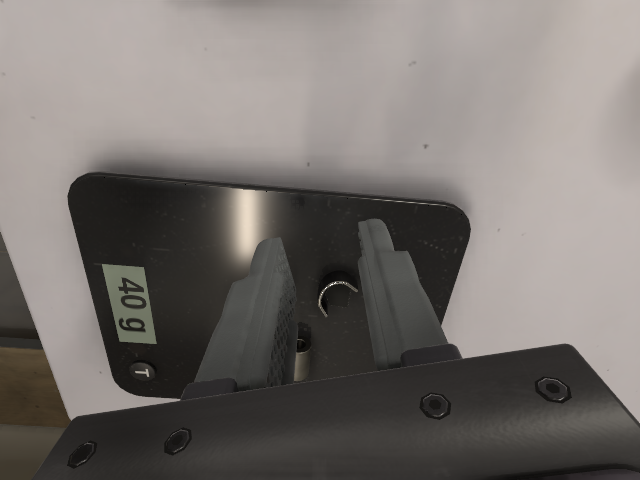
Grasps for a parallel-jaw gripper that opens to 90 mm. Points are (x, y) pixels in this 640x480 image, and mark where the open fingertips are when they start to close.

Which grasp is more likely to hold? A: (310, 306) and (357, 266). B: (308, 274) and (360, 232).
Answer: A

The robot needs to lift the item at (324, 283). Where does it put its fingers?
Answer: [[306, 268], [352, 301]]

